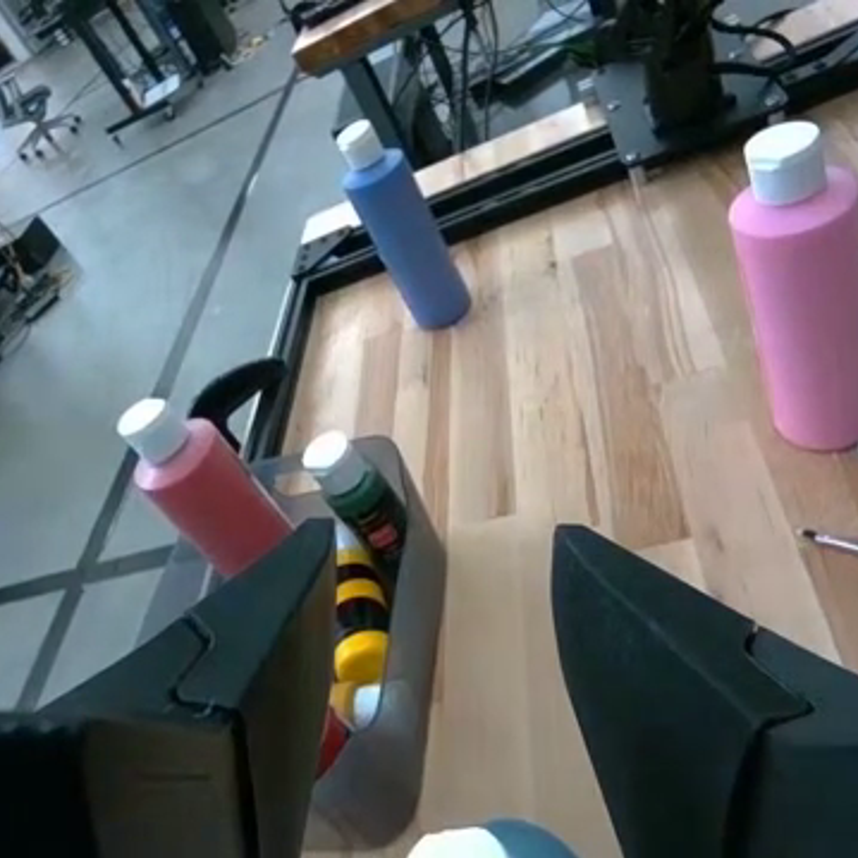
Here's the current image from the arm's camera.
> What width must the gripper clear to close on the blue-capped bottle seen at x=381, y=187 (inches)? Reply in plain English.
The blue-capped bottle seen at x=381, y=187: about 1.8 in.
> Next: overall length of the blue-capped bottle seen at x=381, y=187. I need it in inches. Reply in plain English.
It comes to about 6.6 in.
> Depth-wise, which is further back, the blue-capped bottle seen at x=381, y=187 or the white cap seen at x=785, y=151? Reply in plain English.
That would be the blue-capped bottle.
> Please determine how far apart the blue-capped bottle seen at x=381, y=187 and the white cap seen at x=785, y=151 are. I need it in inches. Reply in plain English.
Just about 11.9 in.
